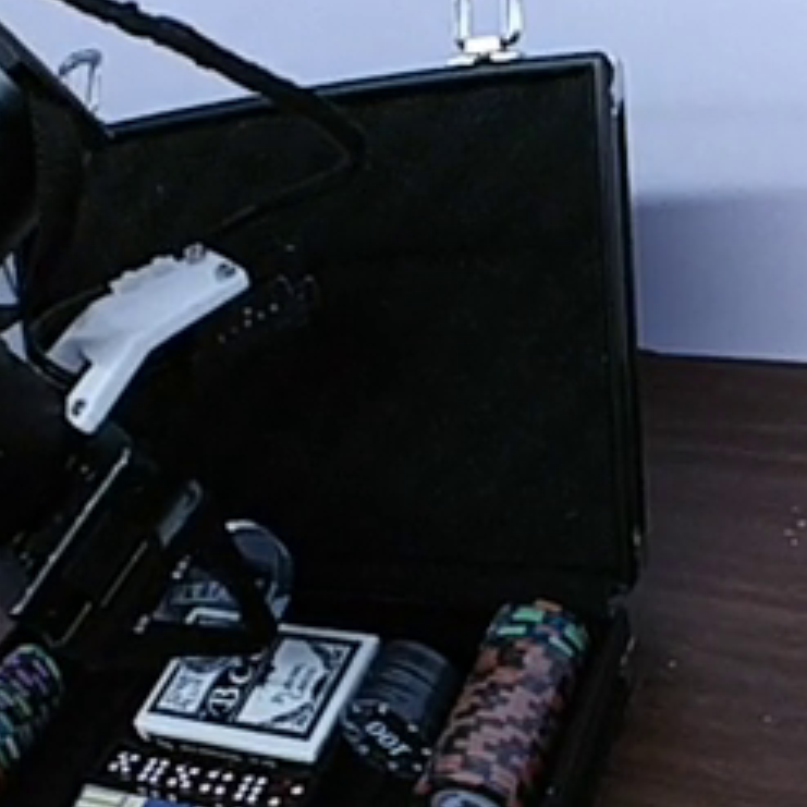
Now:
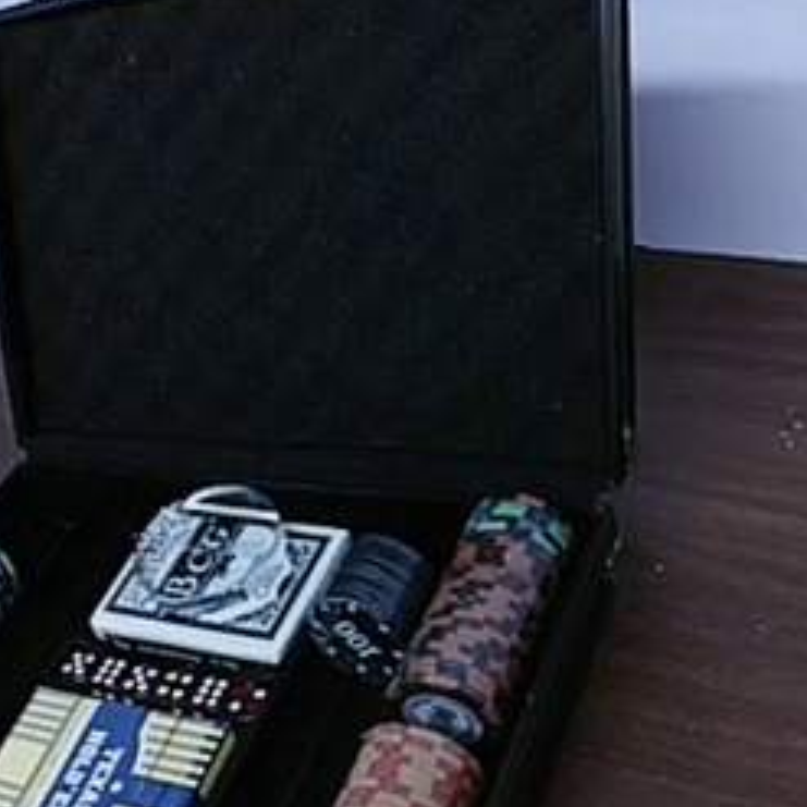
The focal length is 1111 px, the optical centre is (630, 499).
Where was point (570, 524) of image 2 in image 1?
[585, 626]
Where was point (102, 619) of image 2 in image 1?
[146, 720]
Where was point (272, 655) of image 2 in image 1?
[308, 754]
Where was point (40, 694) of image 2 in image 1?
[88, 791]
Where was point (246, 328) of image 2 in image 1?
[276, 444]
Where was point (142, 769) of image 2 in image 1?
out of view
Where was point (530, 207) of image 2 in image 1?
[540, 329]
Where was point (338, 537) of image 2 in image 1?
[368, 642]
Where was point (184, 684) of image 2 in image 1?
[225, 781]
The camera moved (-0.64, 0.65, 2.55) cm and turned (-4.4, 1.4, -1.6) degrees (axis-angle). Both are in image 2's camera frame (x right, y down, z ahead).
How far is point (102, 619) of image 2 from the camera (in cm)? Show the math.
Same point in image 1: (146, 720)
Lens distortion: too large to triangulate
Estimated depth ≈ 39.1 cm
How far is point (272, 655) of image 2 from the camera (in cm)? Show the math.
Same point in image 1: (308, 754)
Lens distortion: too large to triangulate
Estimated depth ≈ 37.2 cm
